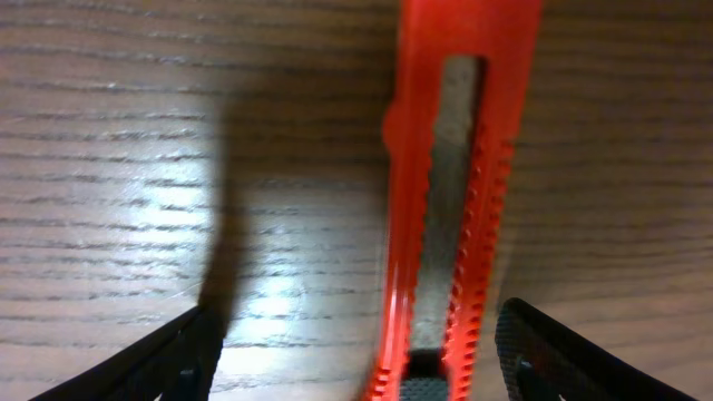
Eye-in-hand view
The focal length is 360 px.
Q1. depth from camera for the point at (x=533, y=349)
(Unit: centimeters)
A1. 7.6 cm.

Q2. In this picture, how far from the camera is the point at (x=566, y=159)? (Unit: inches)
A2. 3.3 in.

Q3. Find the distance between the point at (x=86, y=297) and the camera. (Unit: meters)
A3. 0.093 m.

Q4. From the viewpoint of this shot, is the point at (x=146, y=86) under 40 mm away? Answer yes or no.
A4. No.

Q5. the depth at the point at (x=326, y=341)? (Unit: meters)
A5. 0.103 m.

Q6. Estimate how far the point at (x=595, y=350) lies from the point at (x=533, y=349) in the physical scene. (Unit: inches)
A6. 0.5 in.

